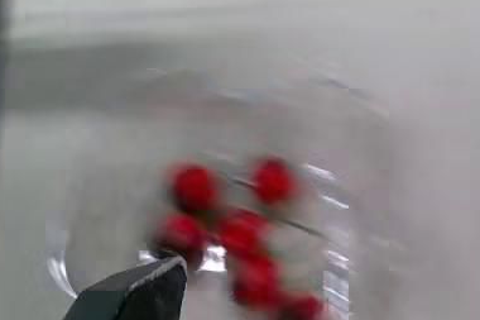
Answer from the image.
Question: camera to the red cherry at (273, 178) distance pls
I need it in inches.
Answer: About 12.2 in

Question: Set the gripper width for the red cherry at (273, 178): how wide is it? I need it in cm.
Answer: About 2.6 cm

